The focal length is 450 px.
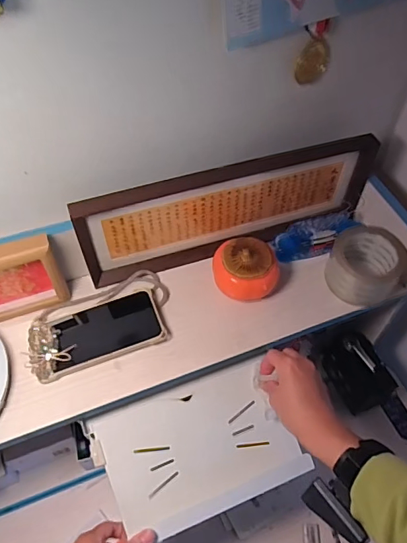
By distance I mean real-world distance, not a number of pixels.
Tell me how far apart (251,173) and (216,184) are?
0.160ft

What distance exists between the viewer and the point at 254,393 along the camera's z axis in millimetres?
583

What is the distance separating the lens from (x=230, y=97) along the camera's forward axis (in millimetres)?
591

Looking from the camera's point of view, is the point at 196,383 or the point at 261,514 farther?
the point at 261,514

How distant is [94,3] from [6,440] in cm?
48.1

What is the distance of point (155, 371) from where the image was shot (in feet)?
1.887

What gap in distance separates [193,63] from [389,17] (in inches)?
9.26

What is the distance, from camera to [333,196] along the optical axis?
679 mm

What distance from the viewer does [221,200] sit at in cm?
61.4

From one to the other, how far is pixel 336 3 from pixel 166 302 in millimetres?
409

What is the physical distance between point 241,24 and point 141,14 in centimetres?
11.4

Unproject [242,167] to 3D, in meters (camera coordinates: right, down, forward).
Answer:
(0.052, -0.136, 0.597)

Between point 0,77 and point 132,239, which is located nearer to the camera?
point 0,77

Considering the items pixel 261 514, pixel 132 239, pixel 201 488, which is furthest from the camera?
pixel 261 514

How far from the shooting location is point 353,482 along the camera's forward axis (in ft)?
1.369

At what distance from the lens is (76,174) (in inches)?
22.59

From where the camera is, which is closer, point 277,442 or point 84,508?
point 277,442

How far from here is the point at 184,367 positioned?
1.902 ft

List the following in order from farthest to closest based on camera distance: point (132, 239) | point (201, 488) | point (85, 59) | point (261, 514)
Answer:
1. point (261, 514)
2. point (132, 239)
3. point (201, 488)
4. point (85, 59)

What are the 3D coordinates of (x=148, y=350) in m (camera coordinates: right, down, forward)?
(-0.070, 0.102, 0.583)

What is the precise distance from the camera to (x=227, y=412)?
1.890 feet

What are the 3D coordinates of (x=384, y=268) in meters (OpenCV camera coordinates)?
(0.260, -0.005, 0.646)

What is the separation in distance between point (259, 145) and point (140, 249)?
22.1 cm
